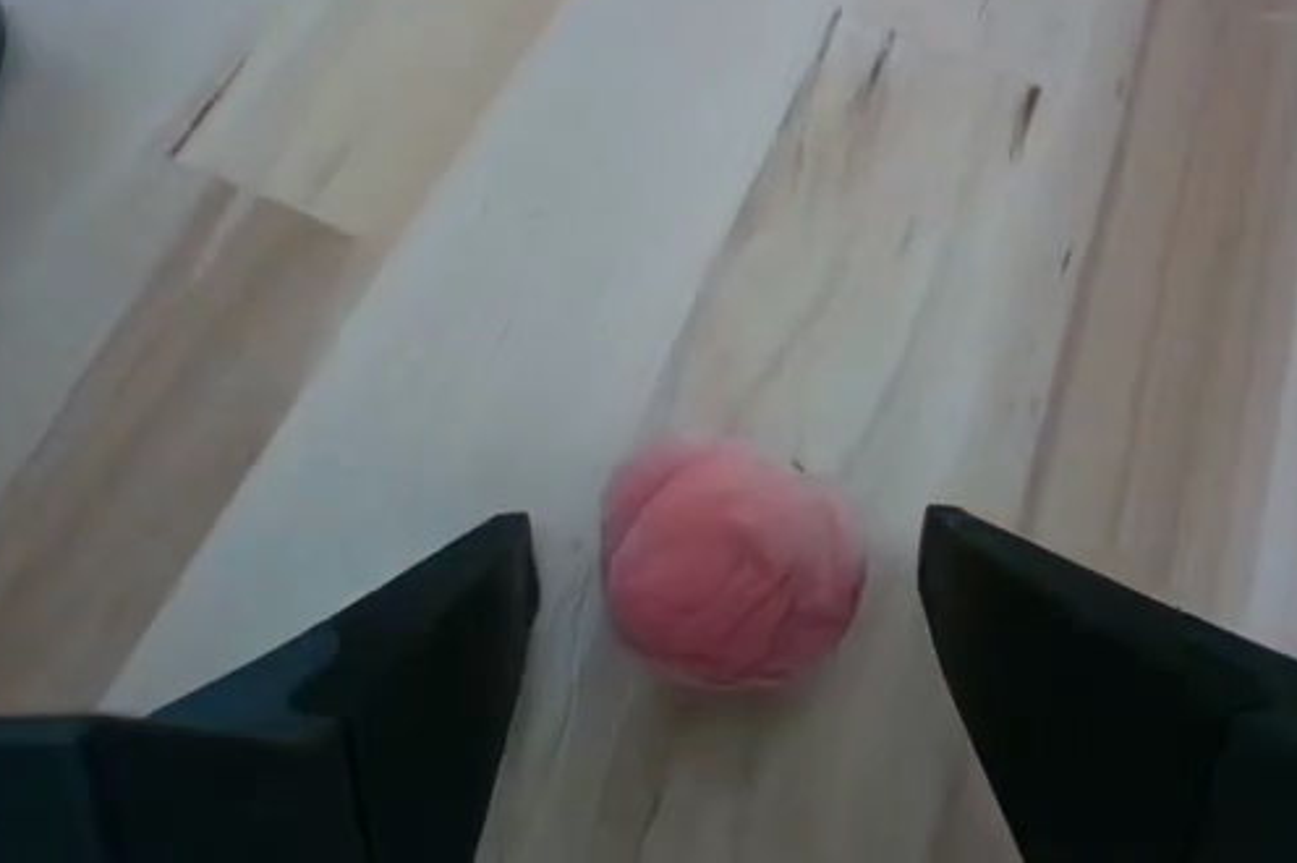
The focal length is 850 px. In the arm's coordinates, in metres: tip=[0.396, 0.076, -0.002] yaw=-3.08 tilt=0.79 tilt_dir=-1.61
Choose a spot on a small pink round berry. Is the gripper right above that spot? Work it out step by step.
Small pink round berry: at (728, 563)
Where the gripper would land: (719, 548)
Error right in the picture ≈ -0.002 m
Error up in the picture ≈ -0.006 m
Picture right, in the arm's axes = (cos(yaw), sin(yaw)) = (cos(-3.08), sin(-3.08)) = (-0.998, -0.062)
Picture up, in the arm's axes = (-sin(yaw), cos(yaw)) = (0.062, -0.998)
Move = error right × picture right + error up × picture up = -0.002 × (-0.998, -0.062) + (-0.006) × (0.062, -0.998) = (0.002, 0.006) m
Goal = tip + move = (0.396, 0.076) + (0.002, 0.006) = (0.398, 0.082) m
Distance to move = √(0.002² + 0.006²) = 0.006 m
Lined up (within 0.02 m)? 0.006 < 0.02, so yes
